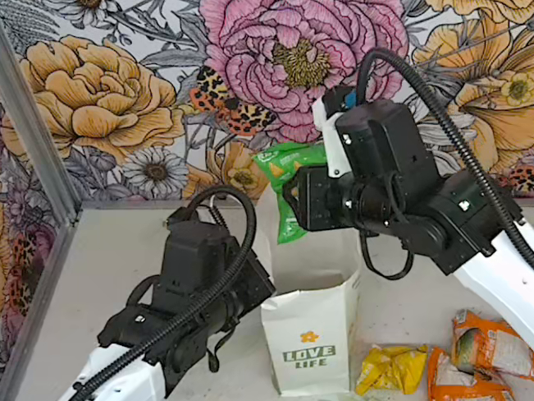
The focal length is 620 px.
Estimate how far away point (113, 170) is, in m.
1.217
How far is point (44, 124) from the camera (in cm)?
112.7
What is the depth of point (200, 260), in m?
0.609
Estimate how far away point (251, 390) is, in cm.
98.1
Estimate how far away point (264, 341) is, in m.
0.846
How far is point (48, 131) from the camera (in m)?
1.135
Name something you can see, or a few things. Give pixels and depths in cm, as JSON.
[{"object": "yellow snack packet", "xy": [384, 368], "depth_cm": 89.5}]
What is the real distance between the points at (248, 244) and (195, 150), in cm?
62.3
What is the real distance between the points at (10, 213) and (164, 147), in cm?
29.0
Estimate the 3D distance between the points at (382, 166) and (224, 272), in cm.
20.8
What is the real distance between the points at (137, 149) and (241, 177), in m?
0.201
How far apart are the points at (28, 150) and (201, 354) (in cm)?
72.3
